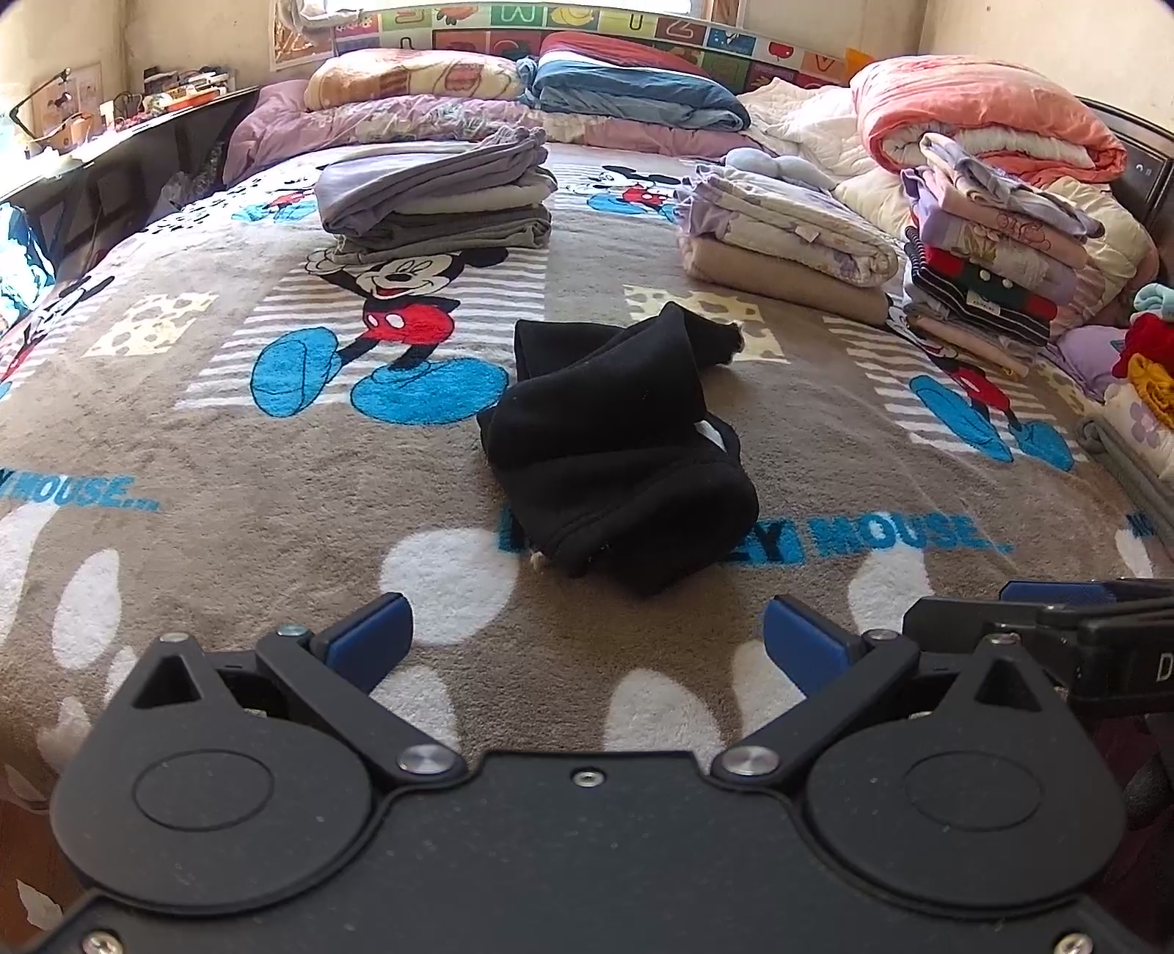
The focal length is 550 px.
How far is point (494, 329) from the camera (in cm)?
45.2
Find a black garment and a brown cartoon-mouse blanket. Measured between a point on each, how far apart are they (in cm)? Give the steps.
Black garment: pixel (616, 434), depth ≈ 29.5 cm
Brown cartoon-mouse blanket: pixel (183, 456), depth ≈ 30.9 cm
Gap in the image plane ≈ 30.1 cm
Depth gap = 30.9 - 29.5 = 1.4 cm
Straight-line distance = √(gap in the image plane² + depth gap²) = √(30.1² + 1.4²) = 30.1 cm
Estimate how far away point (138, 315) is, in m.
0.459
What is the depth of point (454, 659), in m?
0.244
